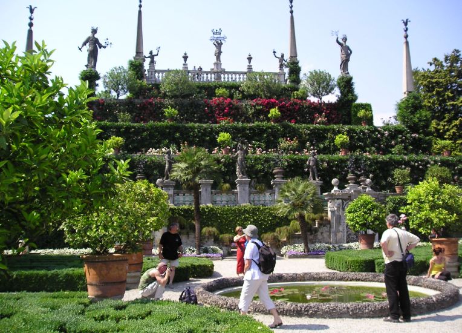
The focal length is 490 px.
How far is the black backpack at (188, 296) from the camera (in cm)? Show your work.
Edge pixels: (178, 299), (197, 299)
Physical size ≈ 31.6 cm
Size in the image = 197 - 178 = 19 px
Distance = focal length × physical size / size in the image = 490 × 31.6 / 19 = 814.9 cm
